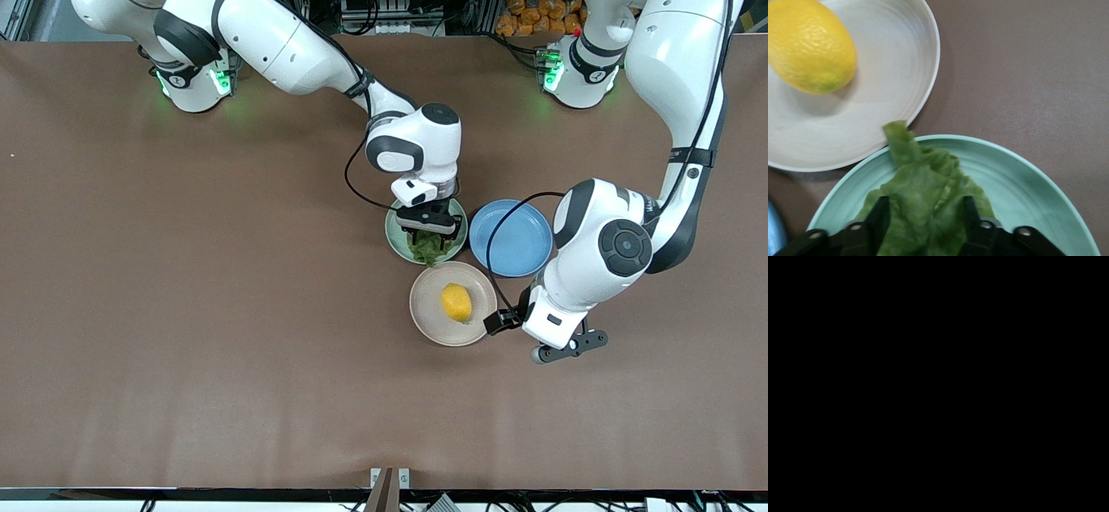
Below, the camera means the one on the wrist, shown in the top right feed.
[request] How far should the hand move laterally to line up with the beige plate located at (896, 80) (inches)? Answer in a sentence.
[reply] With respect to the gripper tips, the lateral displacement of the beige plate located at (896, 80) is 1.1 inches to the left.
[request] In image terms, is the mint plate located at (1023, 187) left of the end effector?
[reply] Nope.
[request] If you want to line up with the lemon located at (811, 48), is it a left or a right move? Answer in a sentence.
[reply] For alignment with the lemon located at (811, 48), the direction of travel is left.
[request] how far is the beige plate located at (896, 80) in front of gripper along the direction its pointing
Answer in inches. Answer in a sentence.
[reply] Depth-wise, along the approach, the beige plate located at (896, 80) lies in front of the fingers by 1.4 inches.
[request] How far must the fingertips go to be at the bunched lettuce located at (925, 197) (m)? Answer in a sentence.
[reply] The Euclidean distance from the gripper fingertips to the bunched lettuce located at (925, 197) is 0.025 metres.
